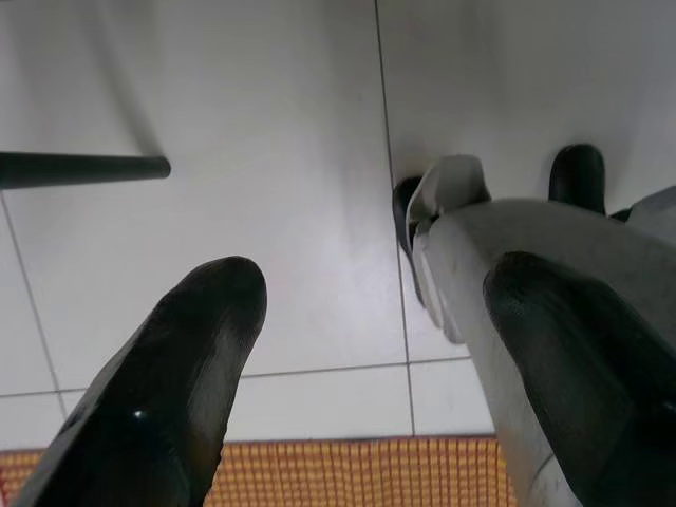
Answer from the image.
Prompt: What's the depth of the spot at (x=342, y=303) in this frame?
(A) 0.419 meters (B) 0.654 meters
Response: (B)

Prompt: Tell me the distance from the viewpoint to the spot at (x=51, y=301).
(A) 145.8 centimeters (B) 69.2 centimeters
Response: (B)

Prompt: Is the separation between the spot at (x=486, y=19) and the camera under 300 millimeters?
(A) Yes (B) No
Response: (B)

